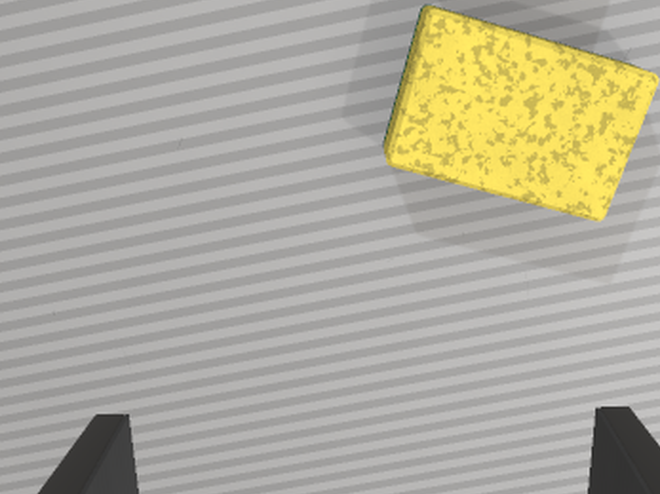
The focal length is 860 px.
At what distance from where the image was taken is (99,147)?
1.211 feet

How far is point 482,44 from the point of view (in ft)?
1.060

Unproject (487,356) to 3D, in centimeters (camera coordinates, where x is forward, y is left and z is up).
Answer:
(39.7, -7.4, -5.1)

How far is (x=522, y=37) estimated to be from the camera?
323 mm

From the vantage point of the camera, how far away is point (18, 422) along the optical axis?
1.348ft

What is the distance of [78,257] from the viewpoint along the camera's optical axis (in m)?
0.384

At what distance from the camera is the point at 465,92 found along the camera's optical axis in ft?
1.078

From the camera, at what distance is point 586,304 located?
0.388 metres

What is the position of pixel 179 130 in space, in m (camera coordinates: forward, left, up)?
(0.366, 0.062, 0.047)

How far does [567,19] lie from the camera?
13.79 inches

